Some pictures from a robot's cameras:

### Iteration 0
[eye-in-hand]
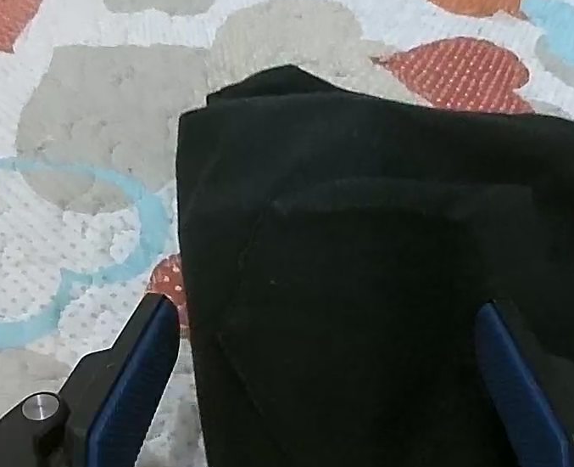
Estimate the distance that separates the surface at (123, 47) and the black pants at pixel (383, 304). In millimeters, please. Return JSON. {"value_mm": 199}
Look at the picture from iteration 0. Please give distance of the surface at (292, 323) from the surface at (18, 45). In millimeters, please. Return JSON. {"value_mm": 229}

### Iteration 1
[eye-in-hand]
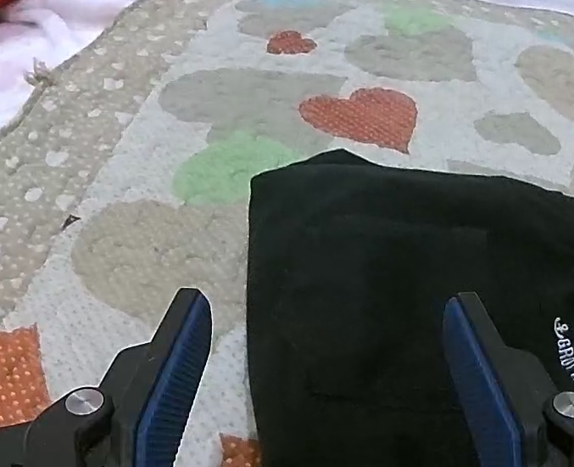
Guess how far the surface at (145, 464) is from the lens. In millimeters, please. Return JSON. {"value_mm": 74}
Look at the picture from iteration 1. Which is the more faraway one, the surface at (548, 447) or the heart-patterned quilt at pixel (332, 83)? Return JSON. {"value": "heart-patterned quilt at pixel (332, 83)"}
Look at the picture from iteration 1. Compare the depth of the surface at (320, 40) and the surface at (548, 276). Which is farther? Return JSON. {"value": "surface at (320, 40)"}
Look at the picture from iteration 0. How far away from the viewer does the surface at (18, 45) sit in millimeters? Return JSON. {"value_mm": 255}
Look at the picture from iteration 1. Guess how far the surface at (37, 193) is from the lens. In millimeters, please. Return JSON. {"value_mm": 313}
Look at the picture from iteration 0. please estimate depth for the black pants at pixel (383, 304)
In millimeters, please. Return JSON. {"value_mm": 150}
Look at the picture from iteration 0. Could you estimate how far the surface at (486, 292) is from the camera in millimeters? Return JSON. {"value_mm": 153}
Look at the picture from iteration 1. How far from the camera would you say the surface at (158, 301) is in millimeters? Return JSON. {"value_mm": 260}
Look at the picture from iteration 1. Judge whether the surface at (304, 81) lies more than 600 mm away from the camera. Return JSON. {"value": false}
